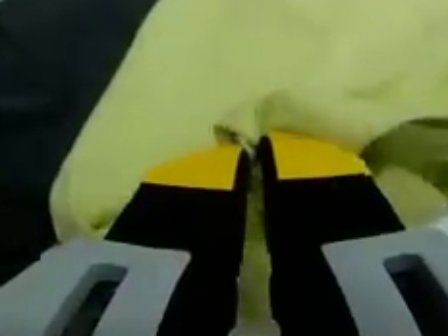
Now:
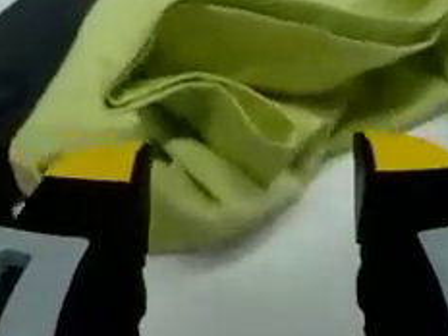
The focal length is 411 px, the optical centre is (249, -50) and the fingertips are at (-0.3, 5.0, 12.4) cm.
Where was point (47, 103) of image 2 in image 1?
[96, 125]
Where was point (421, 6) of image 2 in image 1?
out of view
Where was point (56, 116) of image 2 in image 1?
[108, 146]
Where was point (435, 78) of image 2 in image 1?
out of view
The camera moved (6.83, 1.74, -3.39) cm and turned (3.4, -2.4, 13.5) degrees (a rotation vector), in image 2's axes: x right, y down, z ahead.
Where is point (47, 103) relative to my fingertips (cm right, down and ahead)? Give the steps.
Match in image 1: (96, 125)
Lens distortion: too large to triangulate
Depth ~ 18.6 cm
Right of the camera ~ -10.6 cm
Down from the camera ~ 8.0 cm
From the fingertips = (right, down, depth) - fingertips = (-10.6, 8.0, 18.6) - (-0.3, 5.0, 12.4) = (-10.3, 3.0, 6.2) cm
Between the fingers? no
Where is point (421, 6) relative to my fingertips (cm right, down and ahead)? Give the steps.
Match in image 1: out of view, so can't triangulate
Depth ~ 17.3 cm
Right of the camera ~ 7.8 cm
Down from the camera ~ 2.5 cm
From the fingertips = (right, down, depth) - fingertips = (7.8, 2.5, 17.3) - (-0.3, 5.0, 12.4) = (8.1, -2.5, 4.9) cm
Between the fingers? no
